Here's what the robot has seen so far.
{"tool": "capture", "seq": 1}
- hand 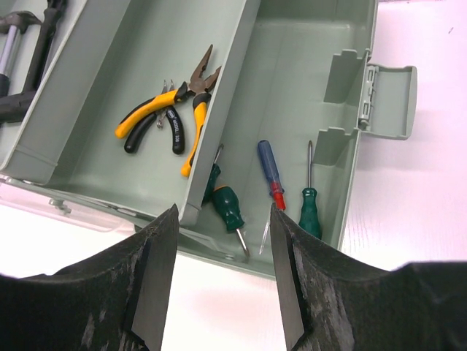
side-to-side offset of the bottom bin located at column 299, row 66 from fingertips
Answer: 11.1 centimetres to the right
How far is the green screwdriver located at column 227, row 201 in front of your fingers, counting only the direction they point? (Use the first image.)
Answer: 13.7 centimetres
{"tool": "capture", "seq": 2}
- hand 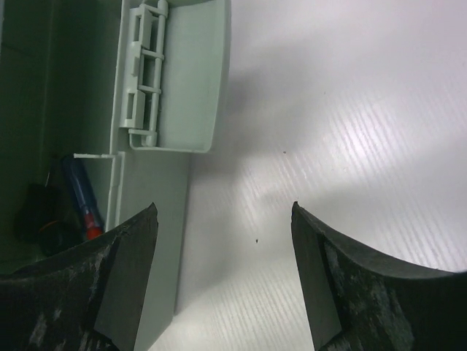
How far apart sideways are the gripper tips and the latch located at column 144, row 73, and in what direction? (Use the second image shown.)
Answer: 4.7 centimetres to the left
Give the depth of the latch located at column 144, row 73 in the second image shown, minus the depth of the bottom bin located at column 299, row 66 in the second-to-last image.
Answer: -28.7 centimetres
